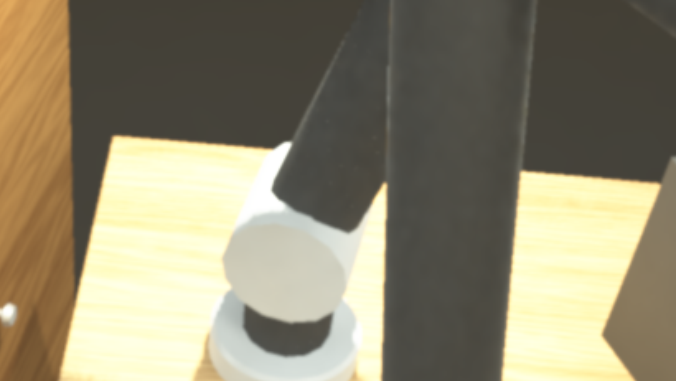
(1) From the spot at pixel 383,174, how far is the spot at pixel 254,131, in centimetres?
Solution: 159.0
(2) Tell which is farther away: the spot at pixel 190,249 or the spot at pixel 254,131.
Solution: spot at pixel 254,131
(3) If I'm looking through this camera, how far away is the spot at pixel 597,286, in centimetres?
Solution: 115.7
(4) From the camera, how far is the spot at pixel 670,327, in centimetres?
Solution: 100.2
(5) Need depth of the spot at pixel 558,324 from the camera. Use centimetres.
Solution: 110.7
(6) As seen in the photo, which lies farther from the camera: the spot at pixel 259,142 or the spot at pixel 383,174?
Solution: spot at pixel 259,142
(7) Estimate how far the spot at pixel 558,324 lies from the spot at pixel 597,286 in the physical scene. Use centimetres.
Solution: 7.8
